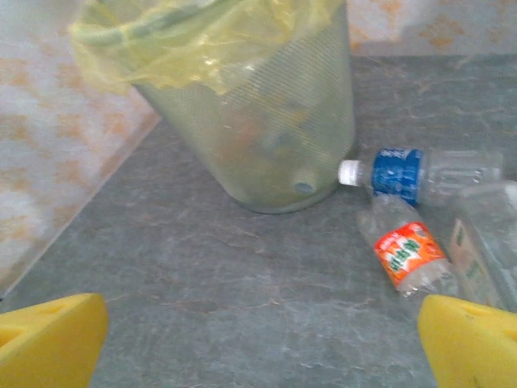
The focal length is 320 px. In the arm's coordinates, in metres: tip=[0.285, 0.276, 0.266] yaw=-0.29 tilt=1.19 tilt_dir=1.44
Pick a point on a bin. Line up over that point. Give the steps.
Bin: at (251, 105)
Where the gripper would land: below the picture
Gap right in the picture ≈ -0.031 m
Gap up in the picture ≈ 0.196 m
Picture right, in the arm's axes = (cos(yaw), sin(yaw)) = (cos(-0.29), sin(-0.29)) = (0.958, -0.286)
Picture up, in the arm's axes = (-sin(yaw), cos(yaw)) = (0.286, 0.958)
Move = gap right · picture right + gap up · picture up = -0.031 · (0.958, -0.286) + 0.196 · (0.286, 0.958) = (0.026, 0.197) m
Goal = tip + move = (0.285, 0.276) + (0.026, 0.197) = (0.311, 0.473) m
Length of the move = √(0.026² + 0.197²) = 0.199 m
Lined up already (within 0.02 m)? 0.199 ≥ 0.02, so no
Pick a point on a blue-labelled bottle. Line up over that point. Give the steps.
Blue-labelled bottle: at (404, 171)
Where the gripper would land: below the picture
Gap right in the picture ≈ 0.086 m
Gap up in the picture ≈ 0.196 m
Picture right, in the arm's axes = (cos(yaw), sin(yaw)) = (cos(-0.29), sin(-0.29)) = (0.958, -0.286)
Picture up, in the arm's axes = (-sin(yaw), cos(yaw)) = (0.286, 0.958)
Move = gap right · picture right + gap up · picture up = 0.086 · (0.958, -0.286) + 0.196 · (0.286, 0.958) = (0.138, 0.163) m
Goal = tip + move = (0.285, 0.276) + (0.138, 0.163) = (0.423, 0.439) m
Length of the move = √(0.138² + 0.163²) = 0.214 m
Lined up already (within 0.02 m)? 0.214 ≥ 0.02, so no
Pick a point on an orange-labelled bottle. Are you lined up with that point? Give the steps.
Orange-labelled bottle: at (408, 255)
Where the gripper would land: below the picture
Gap right in the picture ≈ 0.063 m
Gap up in the picture ≈ 0.103 m
Picture right, in the arm's axes = (cos(yaw), sin(yaw)) = (cos(-0.29), sin(-0.29)) = (0.958, -0.286)
Picture up, in the arm's axes = (-sin(yaw), cos(yaw)) = (0.286, 0.958)
Move = gap right · picture right + gap up · picture up = 0.063 · (0.958, -0.286) + 0.103 · (0.286, 0.958) = (0.090, 0.081) m
Goal = tip + move = (0.285, 0.276) + (0.090, 0.081) = (0.375, 0.357) m
Length of the move = √(0.090² + 0.081²) = 0.121 m
Lined up (within 0.02 m)? 0.121 ≥ 0.02, so no
